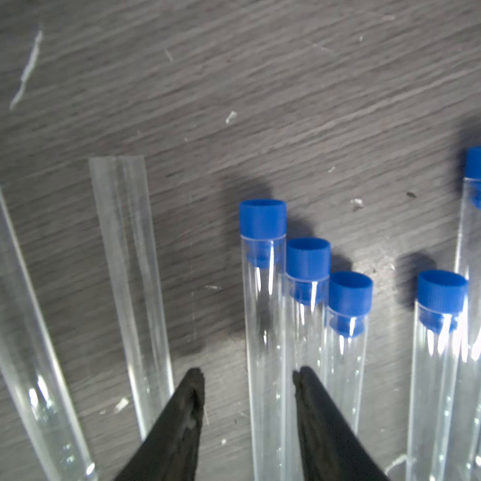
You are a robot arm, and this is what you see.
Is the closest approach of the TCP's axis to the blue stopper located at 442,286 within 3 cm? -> no
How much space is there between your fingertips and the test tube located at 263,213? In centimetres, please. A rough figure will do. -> The fingertips are 6 cm from the test tube located at 263,213.
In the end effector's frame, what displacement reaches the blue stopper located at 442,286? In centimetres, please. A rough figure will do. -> Measured from the fingertips in the gripper frame, the blue stopper located at 442,286 lies 7 cm right, 3 cm up and 2 cm forward.
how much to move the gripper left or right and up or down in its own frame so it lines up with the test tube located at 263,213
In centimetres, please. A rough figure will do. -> In the gripper's frame, pointing the fingers straight at the test tube located at 263,213 calls for a shift of 1 cm right and 6 cm up.
